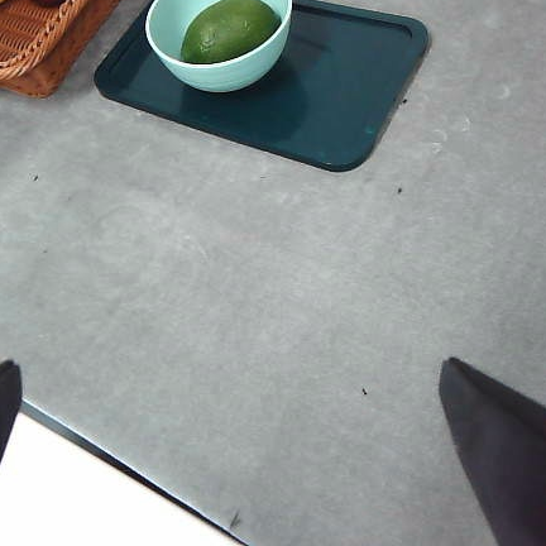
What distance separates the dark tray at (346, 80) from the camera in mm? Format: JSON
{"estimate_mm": 473}
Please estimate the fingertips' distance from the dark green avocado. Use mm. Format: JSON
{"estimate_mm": 394}
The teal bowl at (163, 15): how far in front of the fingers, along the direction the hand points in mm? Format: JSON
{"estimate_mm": 415}
